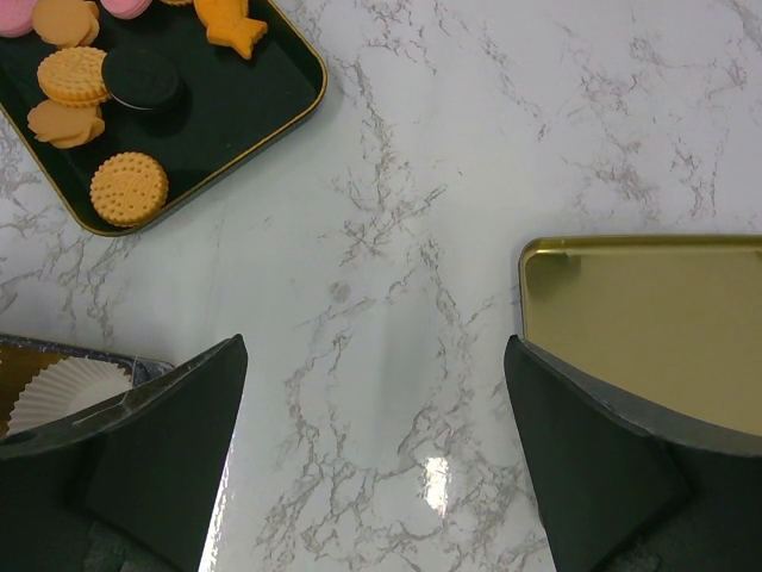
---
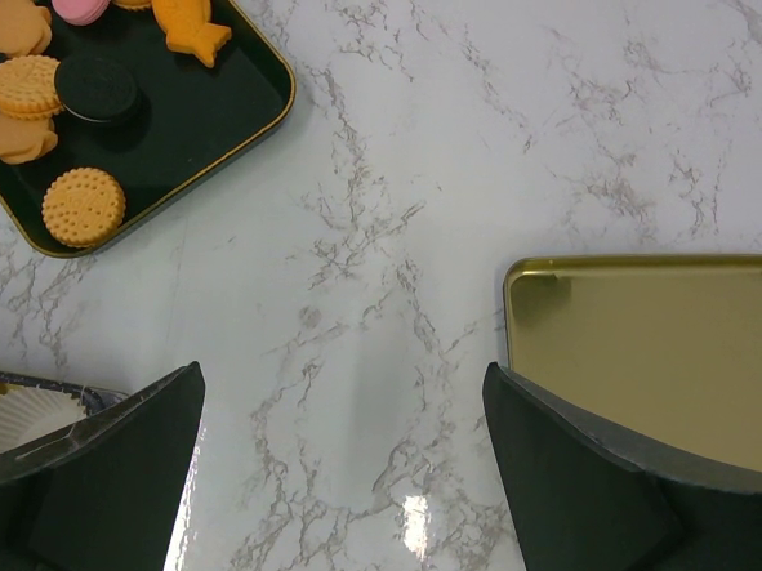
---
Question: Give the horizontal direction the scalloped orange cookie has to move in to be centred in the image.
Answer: right

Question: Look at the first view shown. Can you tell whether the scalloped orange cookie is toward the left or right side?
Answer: left

